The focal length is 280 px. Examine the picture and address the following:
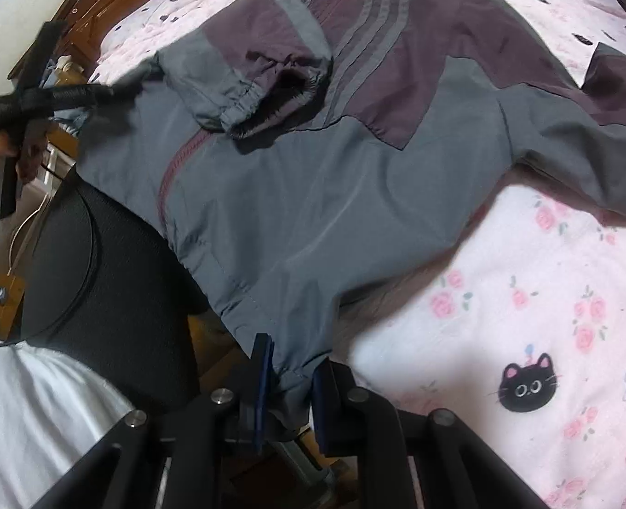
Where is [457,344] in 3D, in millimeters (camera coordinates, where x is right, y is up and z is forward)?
(70, -42, 119)

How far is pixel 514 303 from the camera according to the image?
11.2 centimetres

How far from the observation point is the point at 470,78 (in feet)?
0.433

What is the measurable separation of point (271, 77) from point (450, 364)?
0.193m

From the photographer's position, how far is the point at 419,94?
0.146 metres

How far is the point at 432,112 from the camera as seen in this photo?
14.0cm

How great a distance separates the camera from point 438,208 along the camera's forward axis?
0.390ft

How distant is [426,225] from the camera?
118 mm

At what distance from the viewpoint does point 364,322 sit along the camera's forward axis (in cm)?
13.8

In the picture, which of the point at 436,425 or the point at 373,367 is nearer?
the point at 436,425

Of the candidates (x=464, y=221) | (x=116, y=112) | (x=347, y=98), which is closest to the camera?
(x=464, y=221)

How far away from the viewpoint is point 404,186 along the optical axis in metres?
0.130

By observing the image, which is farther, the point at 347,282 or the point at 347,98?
the point at 347,98

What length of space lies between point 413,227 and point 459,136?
0.196 ft

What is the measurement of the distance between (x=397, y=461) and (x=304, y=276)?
9.0 centimetres

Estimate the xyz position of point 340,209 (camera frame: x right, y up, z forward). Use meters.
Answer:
(0.013, 0.022, 0.136)

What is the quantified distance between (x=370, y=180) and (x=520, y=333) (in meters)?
0.106

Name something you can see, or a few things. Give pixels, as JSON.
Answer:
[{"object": "bed", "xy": [549, 327]}]
